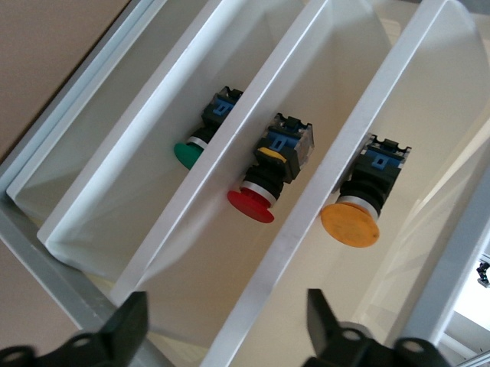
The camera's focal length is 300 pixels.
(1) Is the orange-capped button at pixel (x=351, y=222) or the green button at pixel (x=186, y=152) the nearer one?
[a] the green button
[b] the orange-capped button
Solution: b
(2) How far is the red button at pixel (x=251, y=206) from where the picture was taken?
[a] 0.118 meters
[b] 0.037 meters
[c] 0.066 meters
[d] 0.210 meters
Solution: d
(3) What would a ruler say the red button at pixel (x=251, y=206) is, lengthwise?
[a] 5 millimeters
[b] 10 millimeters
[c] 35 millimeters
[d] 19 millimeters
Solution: c
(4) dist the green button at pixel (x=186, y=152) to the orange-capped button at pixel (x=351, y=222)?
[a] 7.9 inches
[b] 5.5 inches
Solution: b
